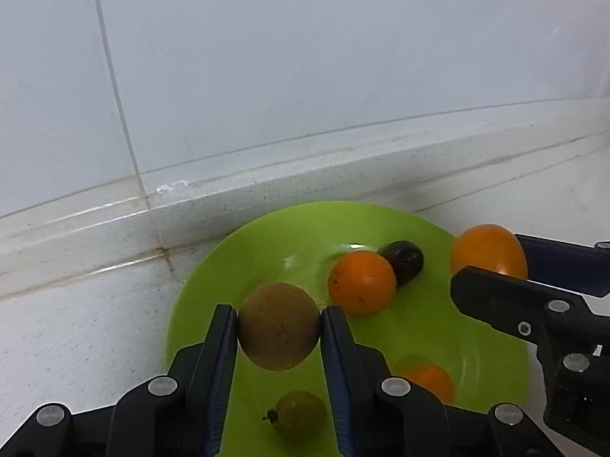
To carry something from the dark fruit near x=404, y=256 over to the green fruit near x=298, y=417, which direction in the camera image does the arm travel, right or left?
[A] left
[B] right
A
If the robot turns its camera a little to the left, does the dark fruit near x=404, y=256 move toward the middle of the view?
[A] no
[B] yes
A
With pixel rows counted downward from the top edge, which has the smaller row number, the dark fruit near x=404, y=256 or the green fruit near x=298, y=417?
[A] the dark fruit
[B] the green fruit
A
